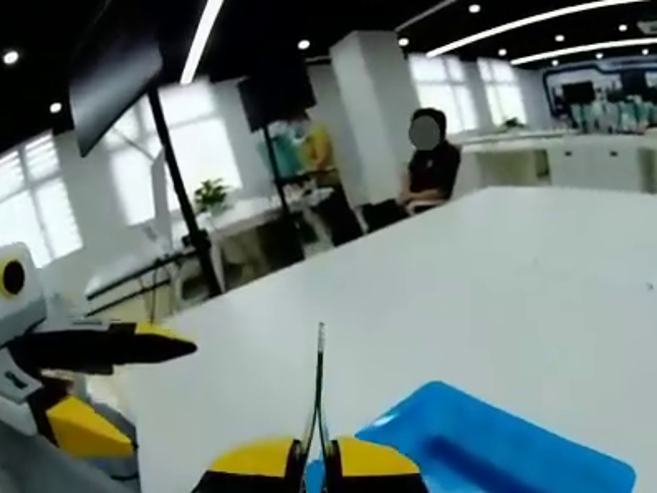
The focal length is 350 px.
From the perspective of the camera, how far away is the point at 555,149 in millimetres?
2212

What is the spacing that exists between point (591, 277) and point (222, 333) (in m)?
0.574

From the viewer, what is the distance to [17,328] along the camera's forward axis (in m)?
0.171

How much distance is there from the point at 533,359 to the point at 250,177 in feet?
14.063

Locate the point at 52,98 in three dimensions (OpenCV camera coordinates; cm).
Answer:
(-300.3, -171.7, 271.1)

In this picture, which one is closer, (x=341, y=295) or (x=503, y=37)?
(x=341, y=295)

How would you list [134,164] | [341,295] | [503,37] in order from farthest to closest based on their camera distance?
[503,37], [134,164], [341,295]

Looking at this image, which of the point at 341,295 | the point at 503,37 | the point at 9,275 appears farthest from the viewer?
the point at 503,37

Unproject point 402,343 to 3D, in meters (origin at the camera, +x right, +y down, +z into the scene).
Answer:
(0.088, 0.112, 0.391)

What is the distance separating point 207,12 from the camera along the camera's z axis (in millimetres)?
2200

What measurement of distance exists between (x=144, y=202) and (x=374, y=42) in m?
3.301

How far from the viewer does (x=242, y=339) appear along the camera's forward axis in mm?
496

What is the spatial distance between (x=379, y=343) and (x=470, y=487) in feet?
0.753

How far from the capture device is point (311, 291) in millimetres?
620

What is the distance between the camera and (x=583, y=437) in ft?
0.596

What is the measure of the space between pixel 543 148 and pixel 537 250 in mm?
2387

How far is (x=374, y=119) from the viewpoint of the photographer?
12.597 ft

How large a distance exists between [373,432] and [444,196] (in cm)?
200.6

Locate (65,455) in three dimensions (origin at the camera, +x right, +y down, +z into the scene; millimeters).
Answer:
(-214, 168, 186)

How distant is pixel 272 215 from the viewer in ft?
6.985

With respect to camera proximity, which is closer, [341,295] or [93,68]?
[341,295]

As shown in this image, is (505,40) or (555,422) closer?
(555,422)

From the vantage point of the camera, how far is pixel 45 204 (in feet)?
10.131
